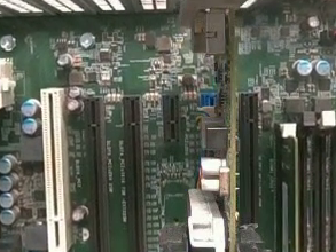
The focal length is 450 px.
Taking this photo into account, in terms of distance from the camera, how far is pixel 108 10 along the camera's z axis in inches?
8.84

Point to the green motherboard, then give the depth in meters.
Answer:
(140,86), 0.241 meters

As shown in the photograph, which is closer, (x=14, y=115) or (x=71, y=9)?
(x=71, y=9)

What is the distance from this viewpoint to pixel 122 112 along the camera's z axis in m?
0.24

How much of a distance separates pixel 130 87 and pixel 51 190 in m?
0.07

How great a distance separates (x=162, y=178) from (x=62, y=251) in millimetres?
64

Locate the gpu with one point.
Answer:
(215, 201)

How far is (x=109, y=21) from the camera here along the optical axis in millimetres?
237

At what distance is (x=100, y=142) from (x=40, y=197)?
0.152 ft

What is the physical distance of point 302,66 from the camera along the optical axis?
0.766 feet

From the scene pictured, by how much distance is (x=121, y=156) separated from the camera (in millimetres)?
245

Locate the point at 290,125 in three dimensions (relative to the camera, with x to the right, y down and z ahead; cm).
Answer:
(6.1, 0.0, 22.3)

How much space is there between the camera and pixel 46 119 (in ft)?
0.75

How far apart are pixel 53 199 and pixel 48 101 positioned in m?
0.05

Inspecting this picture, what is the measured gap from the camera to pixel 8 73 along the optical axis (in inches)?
9.19

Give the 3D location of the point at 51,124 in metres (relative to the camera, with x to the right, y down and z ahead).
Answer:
(-0.059, -0.001, 0.230)

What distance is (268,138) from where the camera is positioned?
0.24 m

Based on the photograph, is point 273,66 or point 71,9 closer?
point 71,9
